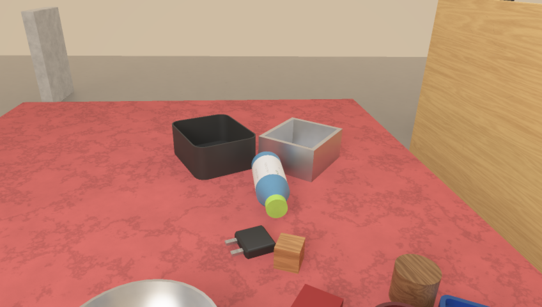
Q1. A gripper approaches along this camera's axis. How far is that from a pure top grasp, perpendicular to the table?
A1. around 65 degrees

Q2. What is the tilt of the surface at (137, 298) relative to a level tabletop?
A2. around 59 degrees

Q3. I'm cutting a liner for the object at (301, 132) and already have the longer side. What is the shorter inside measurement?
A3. around 93 mm

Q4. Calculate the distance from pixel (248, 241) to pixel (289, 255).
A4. around 62 mm

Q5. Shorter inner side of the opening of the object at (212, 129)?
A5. around 111 mm

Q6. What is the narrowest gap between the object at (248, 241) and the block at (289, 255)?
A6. around 6 mm

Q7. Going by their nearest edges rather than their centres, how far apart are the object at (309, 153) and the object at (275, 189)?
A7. around 14 mm

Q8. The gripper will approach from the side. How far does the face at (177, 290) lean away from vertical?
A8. around 23 degrees

